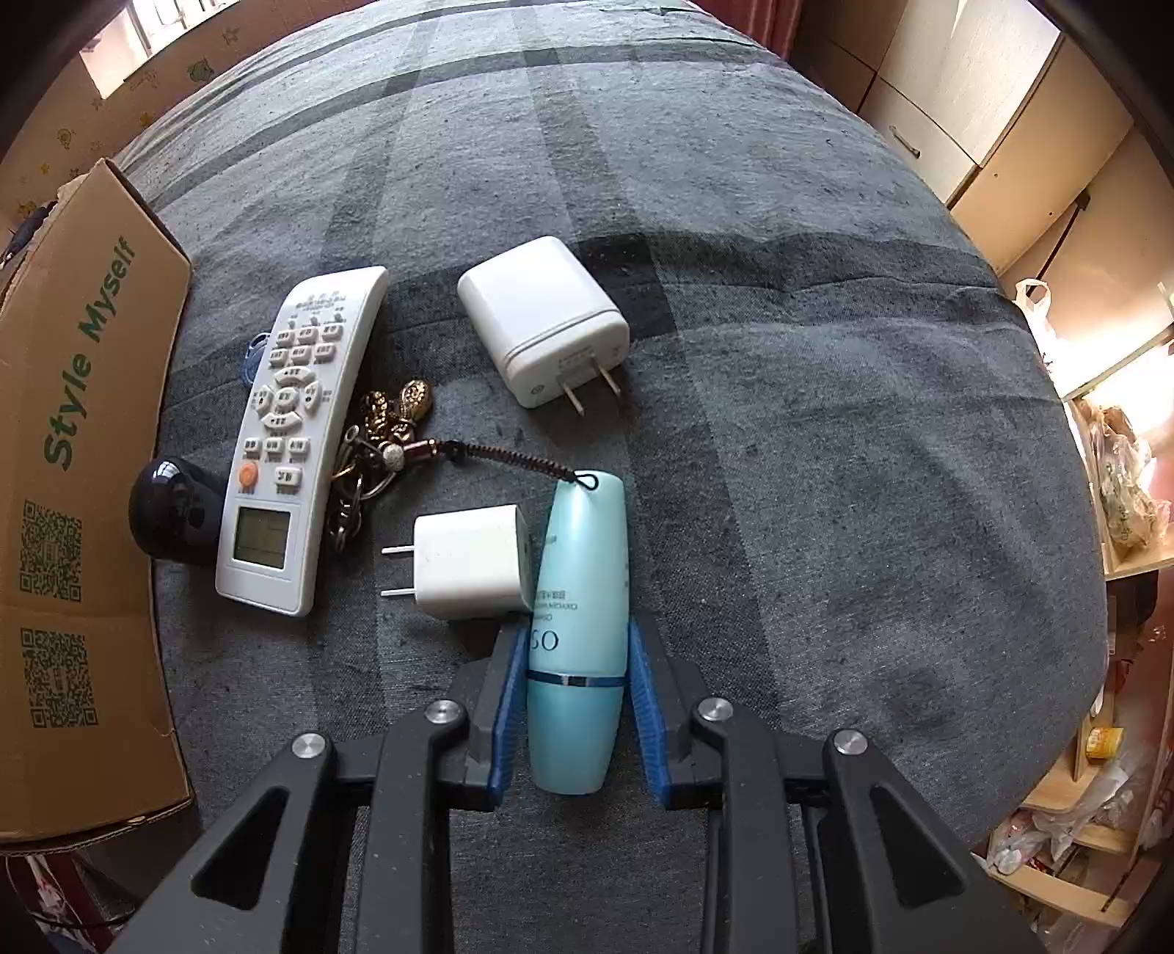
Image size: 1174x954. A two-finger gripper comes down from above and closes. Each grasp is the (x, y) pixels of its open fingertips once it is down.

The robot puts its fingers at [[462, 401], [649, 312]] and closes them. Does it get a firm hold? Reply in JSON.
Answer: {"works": true}

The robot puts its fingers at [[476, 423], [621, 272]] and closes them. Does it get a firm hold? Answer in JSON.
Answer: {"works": true}

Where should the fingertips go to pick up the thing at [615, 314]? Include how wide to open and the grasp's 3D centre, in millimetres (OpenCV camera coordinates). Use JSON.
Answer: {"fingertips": [[460, 377], [627, 299]], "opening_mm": 65, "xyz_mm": [-11, -59, 144]}

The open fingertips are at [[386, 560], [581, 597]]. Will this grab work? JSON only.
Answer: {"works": true}

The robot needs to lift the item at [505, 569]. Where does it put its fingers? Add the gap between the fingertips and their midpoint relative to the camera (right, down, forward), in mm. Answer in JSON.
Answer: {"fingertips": [[393, 576], [575, 569]], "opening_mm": 54, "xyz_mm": [-28, 18, 126]}

